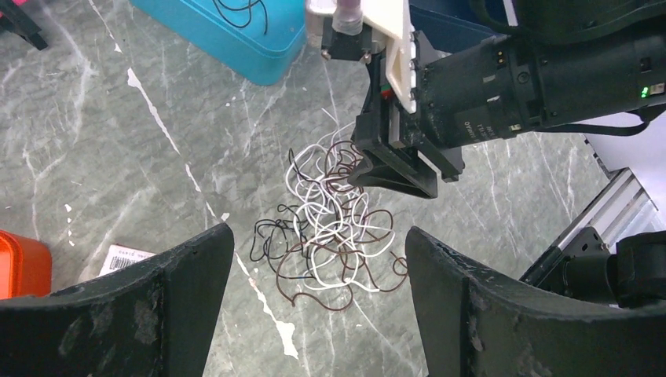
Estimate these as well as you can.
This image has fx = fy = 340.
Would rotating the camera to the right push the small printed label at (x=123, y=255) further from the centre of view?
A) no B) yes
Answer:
B
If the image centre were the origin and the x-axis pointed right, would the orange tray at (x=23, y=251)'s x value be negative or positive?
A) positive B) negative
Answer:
B
